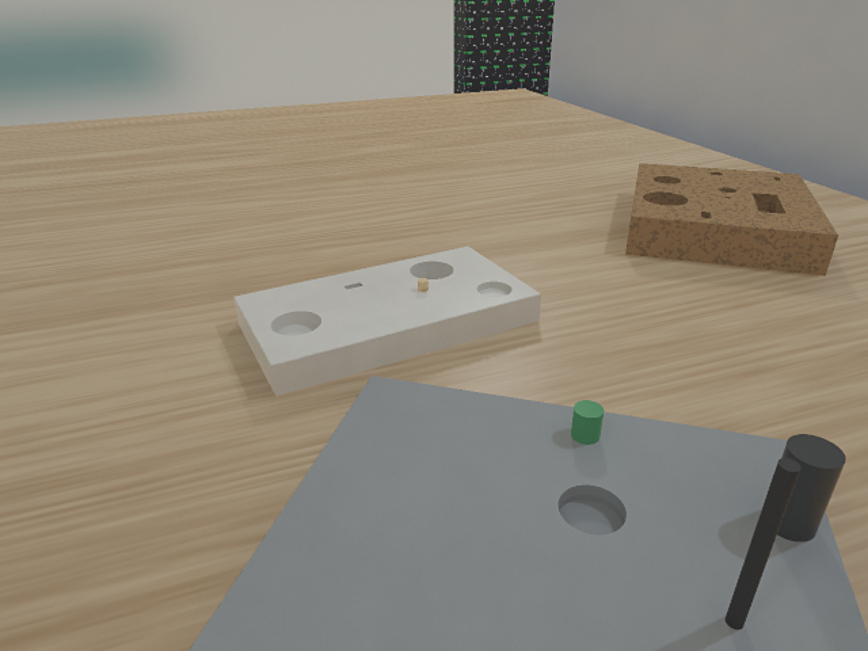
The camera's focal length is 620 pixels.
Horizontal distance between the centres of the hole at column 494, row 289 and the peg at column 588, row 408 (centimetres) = 12.5
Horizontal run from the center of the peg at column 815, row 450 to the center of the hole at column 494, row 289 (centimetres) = 19.2
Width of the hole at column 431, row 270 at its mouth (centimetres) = 2.7
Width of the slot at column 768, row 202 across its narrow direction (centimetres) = 1.7
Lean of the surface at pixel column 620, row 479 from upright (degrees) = 90
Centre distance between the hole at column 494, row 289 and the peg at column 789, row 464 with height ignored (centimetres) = 21.5
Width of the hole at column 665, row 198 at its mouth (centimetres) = 3.2
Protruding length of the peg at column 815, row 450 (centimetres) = 3.2
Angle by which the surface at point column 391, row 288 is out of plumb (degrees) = 90
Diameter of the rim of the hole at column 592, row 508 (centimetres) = 2.4
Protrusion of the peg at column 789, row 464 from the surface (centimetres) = 6.1
